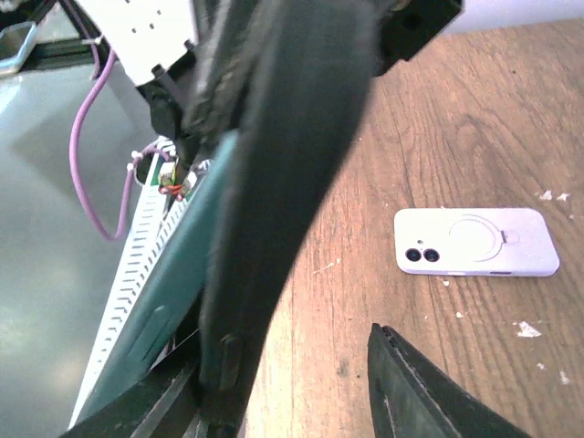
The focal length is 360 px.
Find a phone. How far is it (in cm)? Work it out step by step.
Position in the image: (502, 242)
Edge pixels: (395, 242), (552, 242)
Span in the image = 552 - 395 = 157 px
Physical span ≈ 15.2 cm
Depth = focal length · physical span / span in the image = 360 · 15.2 / 157 = 34.9 cm
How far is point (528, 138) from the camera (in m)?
0.444
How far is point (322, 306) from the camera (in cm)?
35.9
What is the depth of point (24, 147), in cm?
57.8
